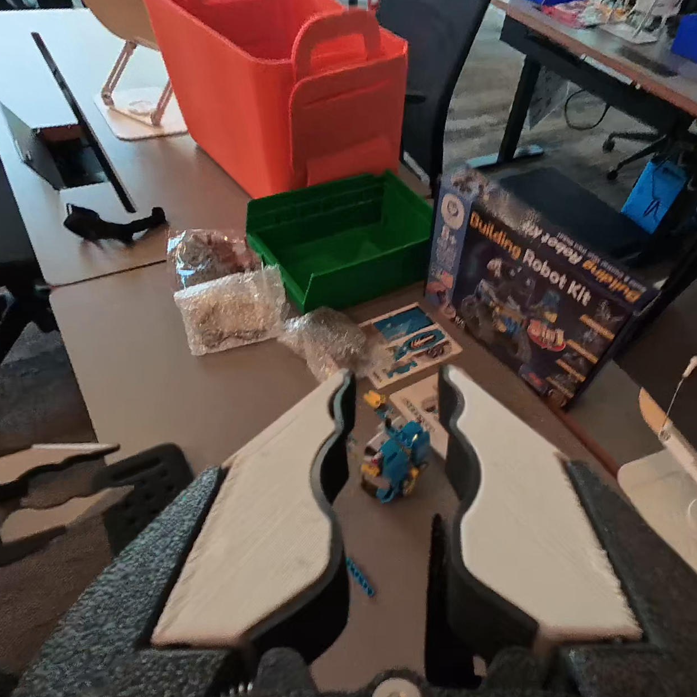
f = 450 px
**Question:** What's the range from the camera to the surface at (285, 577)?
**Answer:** Approximately 6.8 centimetres.

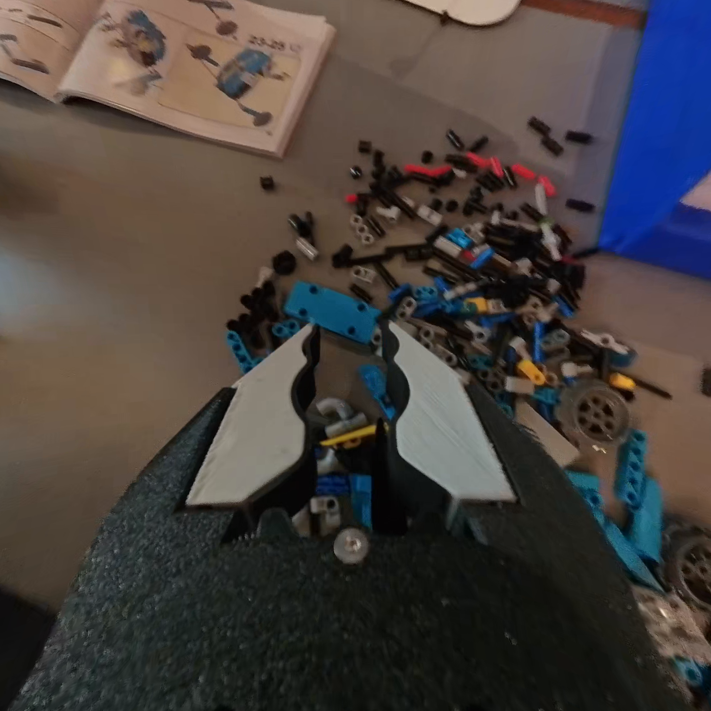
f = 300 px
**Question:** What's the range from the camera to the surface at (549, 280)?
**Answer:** Approximately 18.4 centimetres.

